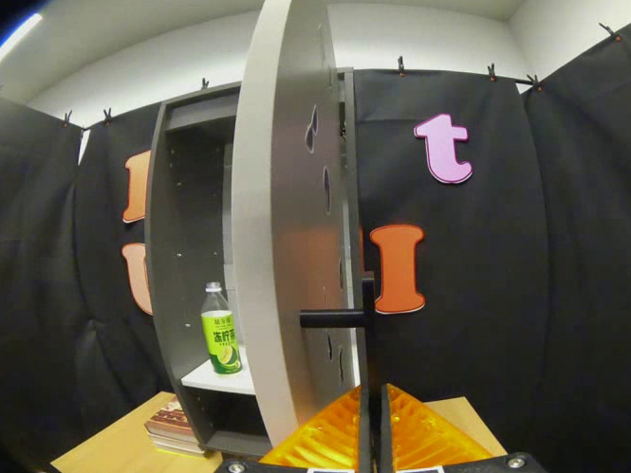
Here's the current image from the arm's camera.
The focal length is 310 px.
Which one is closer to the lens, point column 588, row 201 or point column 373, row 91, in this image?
point column 588, row 201

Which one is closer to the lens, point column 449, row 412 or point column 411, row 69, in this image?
point column 449, row 412

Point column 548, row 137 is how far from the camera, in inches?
32.2

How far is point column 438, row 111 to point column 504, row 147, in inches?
10.9

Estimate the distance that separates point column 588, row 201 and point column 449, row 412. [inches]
34.4

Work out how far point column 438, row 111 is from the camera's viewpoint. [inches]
36.0

